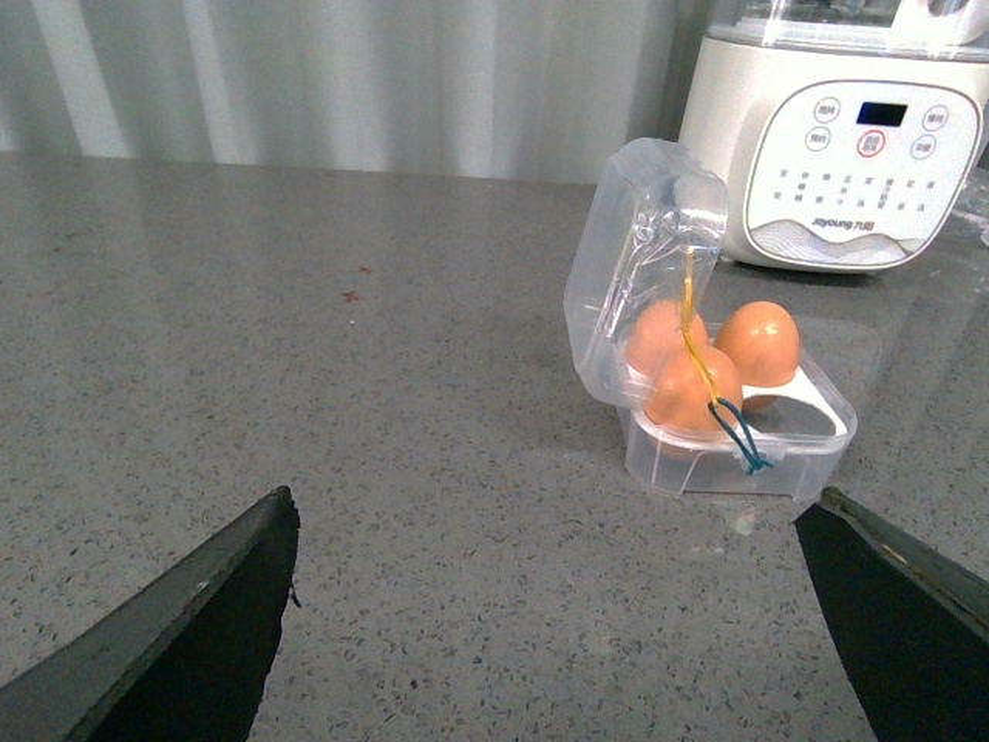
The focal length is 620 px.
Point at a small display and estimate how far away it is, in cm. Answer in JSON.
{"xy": [881, 113], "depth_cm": 42.6}
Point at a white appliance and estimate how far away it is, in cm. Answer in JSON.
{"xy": [842, 147], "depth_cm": 44.0}
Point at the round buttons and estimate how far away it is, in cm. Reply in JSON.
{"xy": [827, 108], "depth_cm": 42.9}
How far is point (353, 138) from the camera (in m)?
0.699
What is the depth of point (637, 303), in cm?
23.4
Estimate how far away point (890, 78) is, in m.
0.417
